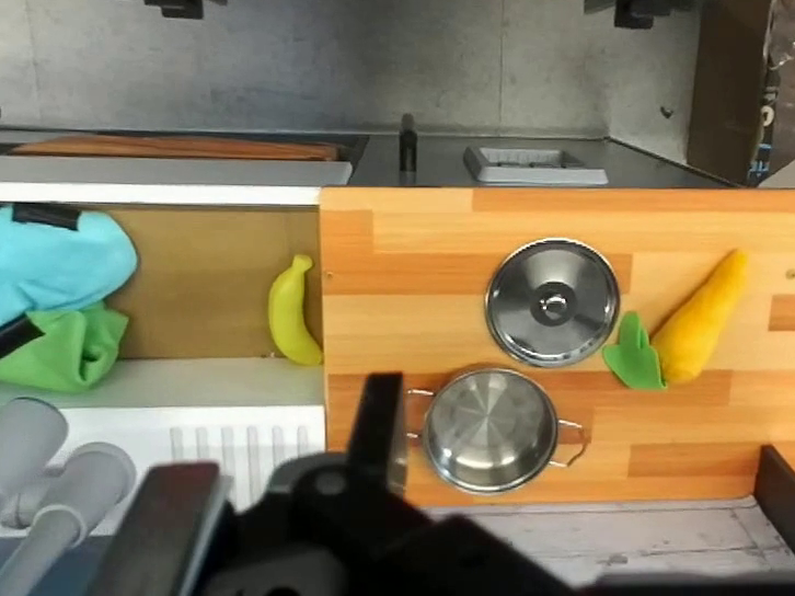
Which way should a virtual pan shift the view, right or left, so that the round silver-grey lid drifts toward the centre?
right
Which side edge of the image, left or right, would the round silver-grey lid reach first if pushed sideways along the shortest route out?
right
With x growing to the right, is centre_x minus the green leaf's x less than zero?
yes
